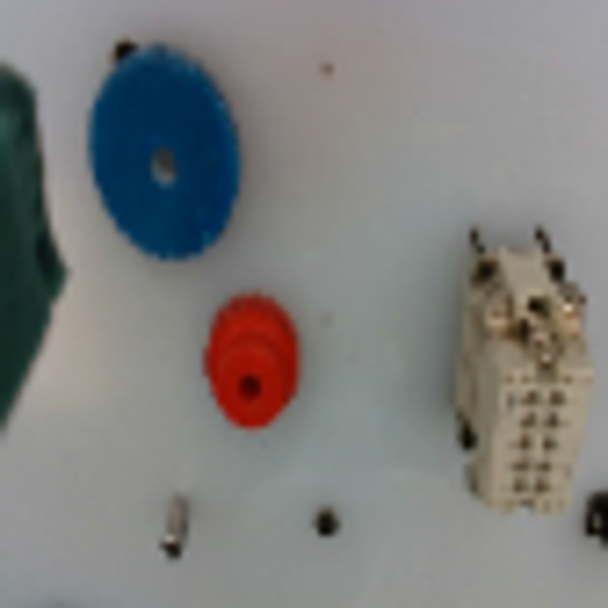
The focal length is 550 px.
estimated depth of pixel (54, 343)	294 mm.
estimated depth of the blue gear at pixel (162, 155)	245 mm.
more distant of pixel (68, 568) / pixel (365, 90)	Pixel (68, 568).
pixel (560, 47) → the blue gear at pixel (162, 155) length	197 mm.
depth at pixel (76, 177)	265 mm.
distance pixel (177, 300) to pixel (54, 343)	81 mm.
